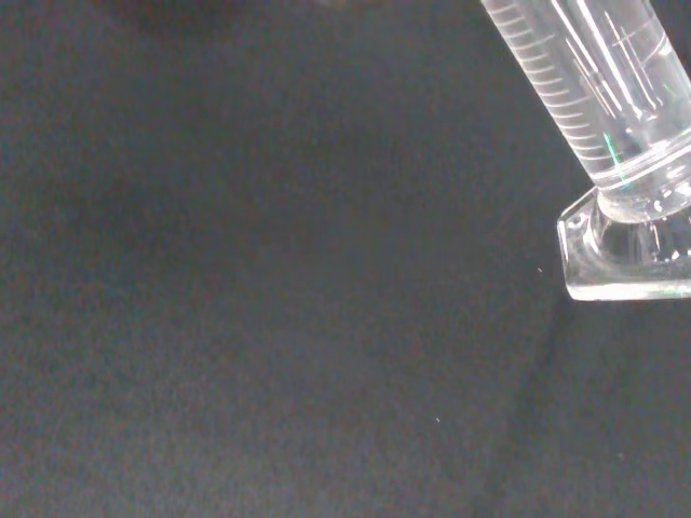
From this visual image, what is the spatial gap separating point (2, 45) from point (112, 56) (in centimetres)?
4.1

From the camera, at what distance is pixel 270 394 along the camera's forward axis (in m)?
0.247

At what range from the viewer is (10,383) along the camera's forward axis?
242 millimetres

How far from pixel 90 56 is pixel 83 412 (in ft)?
0.440

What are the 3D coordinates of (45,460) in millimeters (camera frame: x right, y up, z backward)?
(-109, -73, -241)

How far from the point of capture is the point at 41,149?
25.0 cm

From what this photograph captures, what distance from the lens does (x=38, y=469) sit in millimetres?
241

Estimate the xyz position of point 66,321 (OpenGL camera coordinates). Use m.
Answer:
(-0.104, -0.023, -0.245)

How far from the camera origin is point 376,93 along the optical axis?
25.9 cm

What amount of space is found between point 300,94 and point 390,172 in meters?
0.046

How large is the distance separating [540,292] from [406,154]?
0.075 m

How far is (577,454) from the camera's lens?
0.252m

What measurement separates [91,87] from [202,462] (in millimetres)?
147

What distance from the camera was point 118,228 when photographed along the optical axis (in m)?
0.249

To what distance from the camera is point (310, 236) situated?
0.829 ft

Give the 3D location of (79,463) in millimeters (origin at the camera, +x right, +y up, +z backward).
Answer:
(-98, -74, -242)

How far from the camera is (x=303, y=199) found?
0.833 ft

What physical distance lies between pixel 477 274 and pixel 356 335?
0.172 feet
